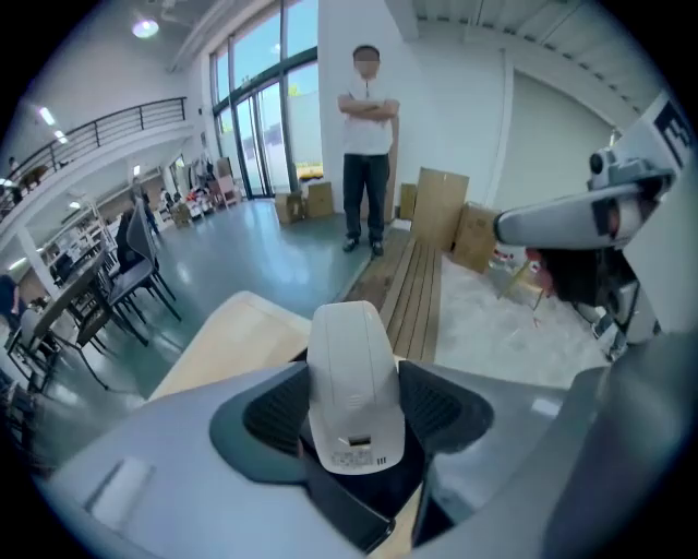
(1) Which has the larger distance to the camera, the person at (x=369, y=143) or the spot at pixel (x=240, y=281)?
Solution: spot at pixel (x=240, y=281)
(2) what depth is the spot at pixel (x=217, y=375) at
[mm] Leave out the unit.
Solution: 253
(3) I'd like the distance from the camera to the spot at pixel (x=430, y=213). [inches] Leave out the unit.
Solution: 75.4
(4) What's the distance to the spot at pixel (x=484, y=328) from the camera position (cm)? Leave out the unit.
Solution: 114.7
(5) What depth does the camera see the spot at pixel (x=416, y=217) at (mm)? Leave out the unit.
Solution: 2027
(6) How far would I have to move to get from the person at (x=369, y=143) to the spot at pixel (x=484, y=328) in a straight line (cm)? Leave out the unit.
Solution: 166.2
